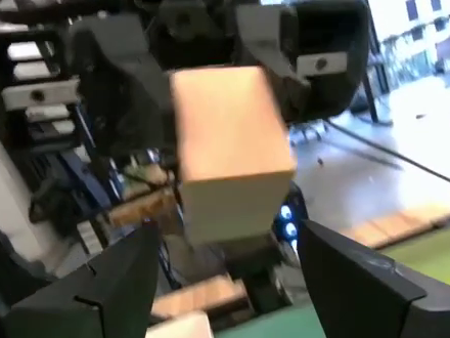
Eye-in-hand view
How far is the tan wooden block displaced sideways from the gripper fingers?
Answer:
Left by 0.4 cm.
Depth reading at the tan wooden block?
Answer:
About 9.5 cm.
